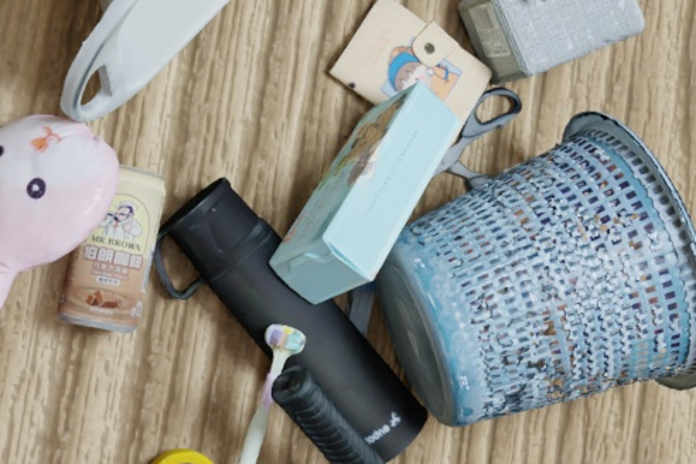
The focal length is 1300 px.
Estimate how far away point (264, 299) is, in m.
0.949
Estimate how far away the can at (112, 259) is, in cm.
93.5
